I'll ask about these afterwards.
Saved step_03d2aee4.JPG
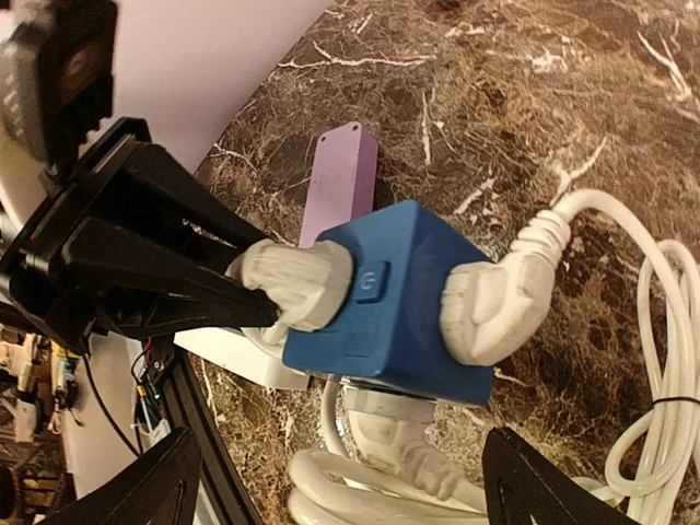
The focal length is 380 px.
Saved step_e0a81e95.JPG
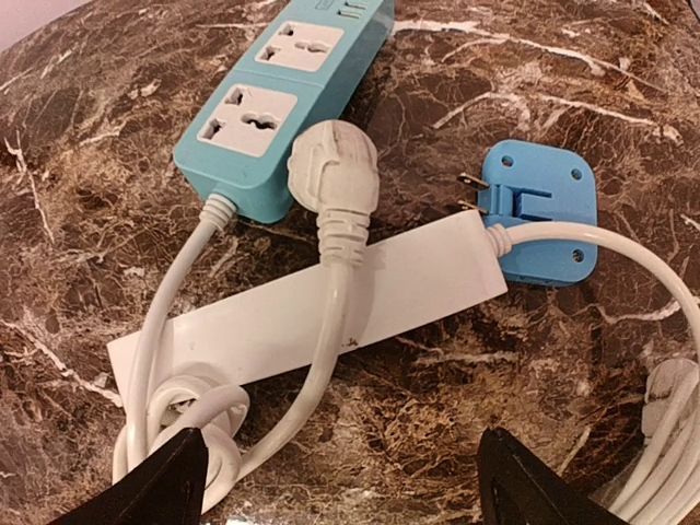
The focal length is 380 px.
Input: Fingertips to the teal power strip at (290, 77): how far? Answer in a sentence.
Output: From the fingertips, the distance to the teal power strip at (290, 77) comes to 5.7 inches.
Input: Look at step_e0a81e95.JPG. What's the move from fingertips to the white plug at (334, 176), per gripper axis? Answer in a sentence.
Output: The move that takes the tool tip to the white plug at (334, 176), in its own frame, is 0.1 inches left, 2.5 inches up and 2.0 inches forward.
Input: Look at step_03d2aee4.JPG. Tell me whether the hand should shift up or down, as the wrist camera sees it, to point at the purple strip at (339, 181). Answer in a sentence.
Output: The gripper, to aim squarely at the purple strip at (339, 181), must move in the image up.
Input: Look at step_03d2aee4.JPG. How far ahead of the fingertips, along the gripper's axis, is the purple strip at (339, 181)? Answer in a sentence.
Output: Projected onto the approach axis, the distance from the fingertips to the purple strip at (339, 181) comes to 9.7 inches.
